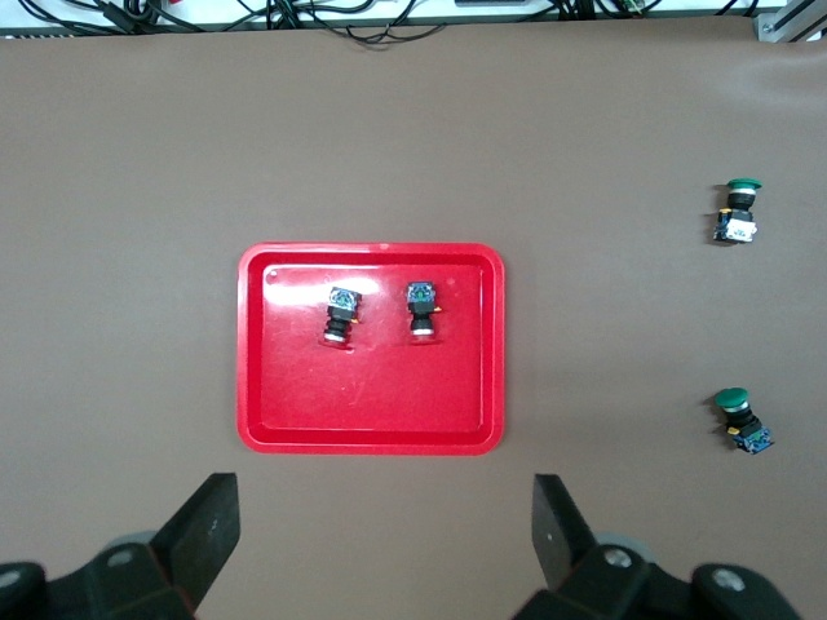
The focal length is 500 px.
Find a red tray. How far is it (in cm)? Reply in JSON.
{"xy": [383, 394], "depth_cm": 65.4}
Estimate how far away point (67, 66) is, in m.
0.658
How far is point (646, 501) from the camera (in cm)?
65.5
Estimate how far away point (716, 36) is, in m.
0.662
